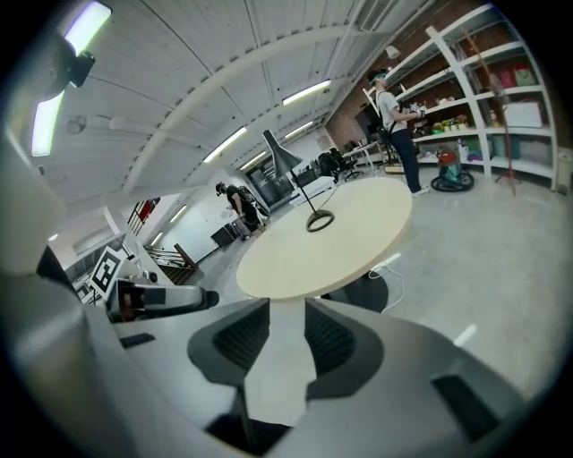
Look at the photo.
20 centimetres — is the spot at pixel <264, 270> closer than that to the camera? nope
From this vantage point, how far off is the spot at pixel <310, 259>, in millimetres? I'd estimate 425 millimetres.
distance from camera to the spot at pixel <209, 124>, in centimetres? 204.6 centimetres, roughly.
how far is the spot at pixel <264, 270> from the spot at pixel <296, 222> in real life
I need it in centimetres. Roughly 40.5 centimetres in a straight line.
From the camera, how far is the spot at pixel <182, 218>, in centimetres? The spot at pixel <182, 218> sits about 447.0 centimetres away.
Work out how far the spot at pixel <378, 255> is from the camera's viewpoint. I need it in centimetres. 27.9 centimetres or so.
